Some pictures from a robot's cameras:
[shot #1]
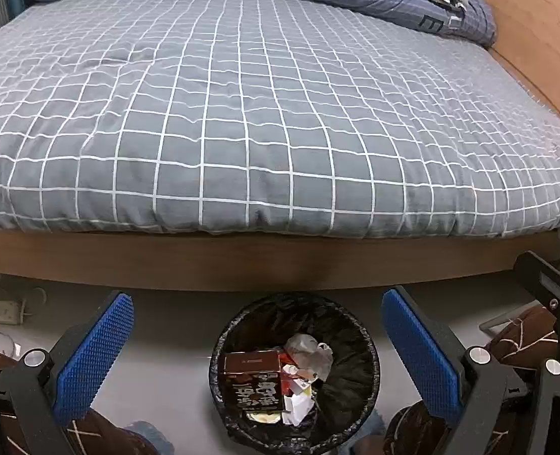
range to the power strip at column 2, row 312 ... 55.8 cm
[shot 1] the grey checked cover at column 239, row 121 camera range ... 35.6 cm
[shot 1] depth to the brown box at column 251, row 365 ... 47.0 cm
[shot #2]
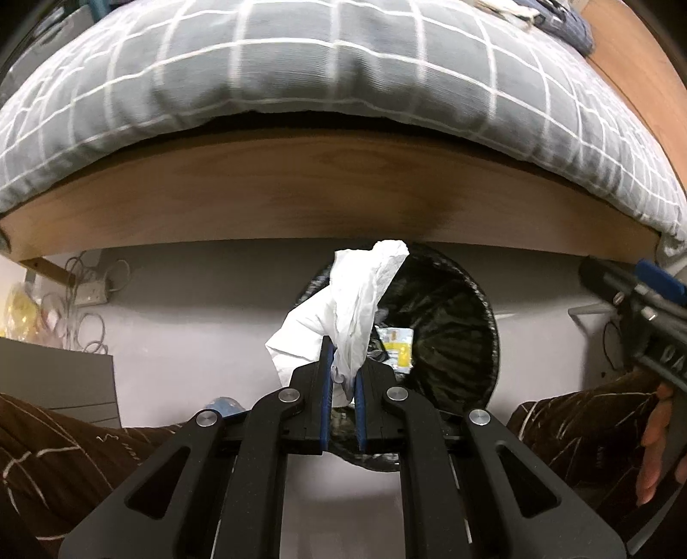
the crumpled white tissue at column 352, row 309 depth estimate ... 11.0 cm
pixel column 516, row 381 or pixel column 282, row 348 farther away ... Pixel column 516, row 381
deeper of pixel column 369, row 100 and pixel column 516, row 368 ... Pixel column 516, row 368
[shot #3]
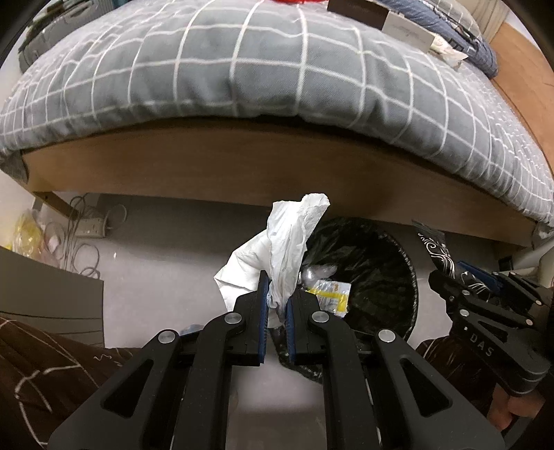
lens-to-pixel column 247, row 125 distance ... 18.9 cm
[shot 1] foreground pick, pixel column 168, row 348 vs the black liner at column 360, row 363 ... The black liner at column 360, row 363
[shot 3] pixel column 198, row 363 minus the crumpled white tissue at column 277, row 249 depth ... -5.7 cm
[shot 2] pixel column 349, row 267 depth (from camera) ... 12.1 cm
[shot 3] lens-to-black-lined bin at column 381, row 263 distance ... 39.2 cm
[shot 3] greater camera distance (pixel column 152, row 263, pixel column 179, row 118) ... Pixel column 152, row 263
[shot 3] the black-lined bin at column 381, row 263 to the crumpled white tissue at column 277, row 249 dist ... 35.9 cm
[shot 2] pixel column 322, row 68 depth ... 9.8 cm
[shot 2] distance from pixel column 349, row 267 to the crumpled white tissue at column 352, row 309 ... 2.1 cm
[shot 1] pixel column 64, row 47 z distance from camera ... 43.4 cm
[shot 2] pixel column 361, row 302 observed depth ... 11.1 cm
